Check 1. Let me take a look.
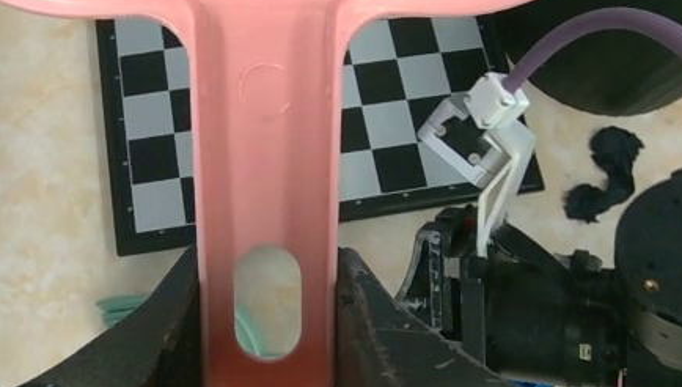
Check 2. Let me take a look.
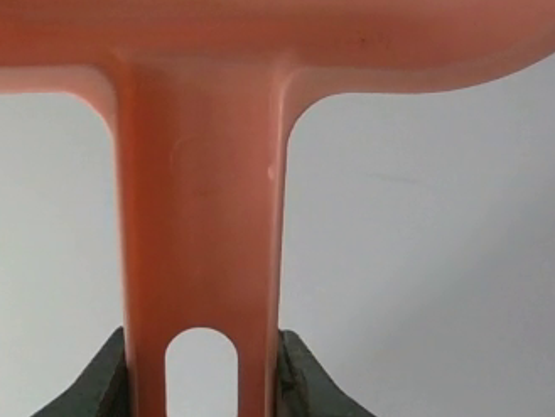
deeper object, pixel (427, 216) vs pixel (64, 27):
pixel (427, 216)
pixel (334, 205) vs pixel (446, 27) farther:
pixel (334, 205)
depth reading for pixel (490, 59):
110 millimetres
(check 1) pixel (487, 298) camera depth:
320 millimetres
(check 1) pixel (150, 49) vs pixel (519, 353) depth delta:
197 millimetres
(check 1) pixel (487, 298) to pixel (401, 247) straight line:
197 millimetres
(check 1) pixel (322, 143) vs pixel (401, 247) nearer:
pixel (322, 143)
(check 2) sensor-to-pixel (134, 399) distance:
117 millimetres
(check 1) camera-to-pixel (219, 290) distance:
123 millimetres
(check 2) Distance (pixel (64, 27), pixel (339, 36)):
44 millimetres
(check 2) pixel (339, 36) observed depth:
118 millimetres
